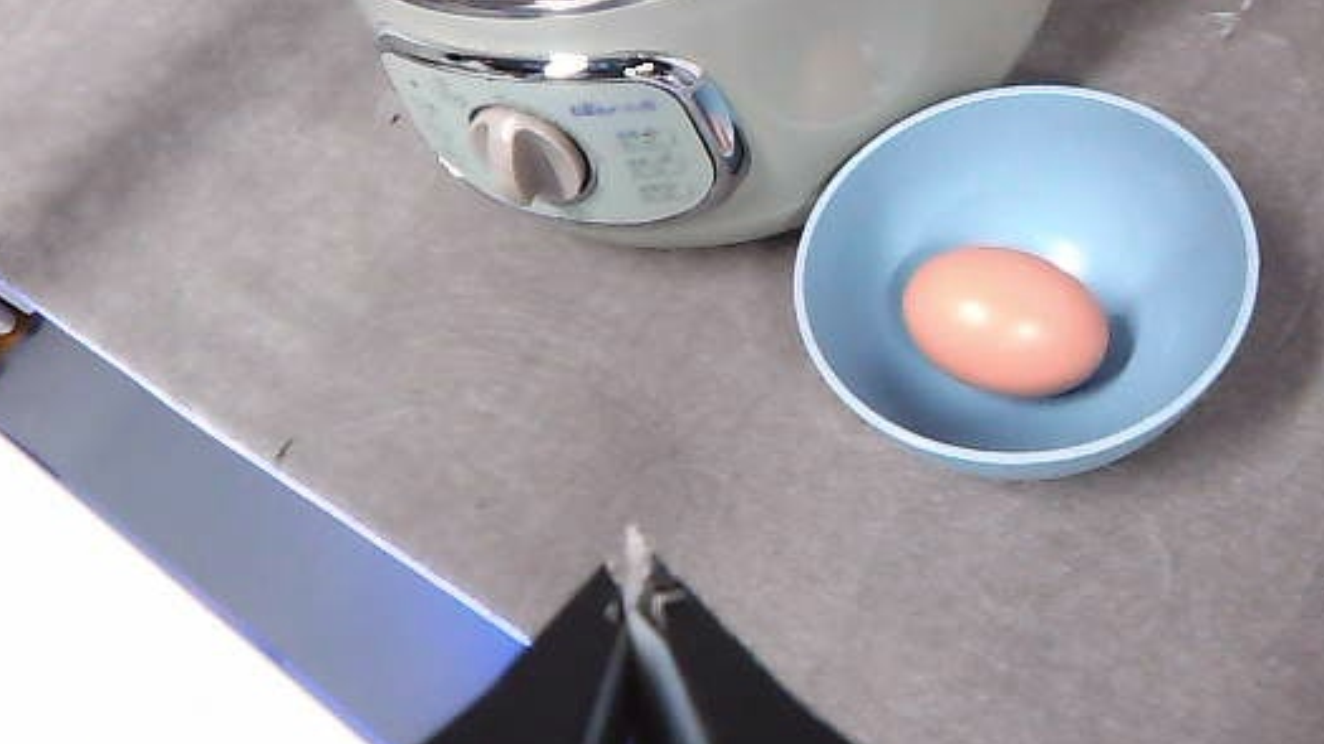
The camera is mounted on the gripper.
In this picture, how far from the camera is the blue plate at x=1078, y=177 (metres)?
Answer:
~0.346 m
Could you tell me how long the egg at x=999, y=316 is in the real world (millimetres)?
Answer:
~59 mm
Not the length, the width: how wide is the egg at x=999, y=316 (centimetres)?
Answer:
~4.1 cm
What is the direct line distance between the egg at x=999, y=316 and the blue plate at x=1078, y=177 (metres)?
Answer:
~0.055 m
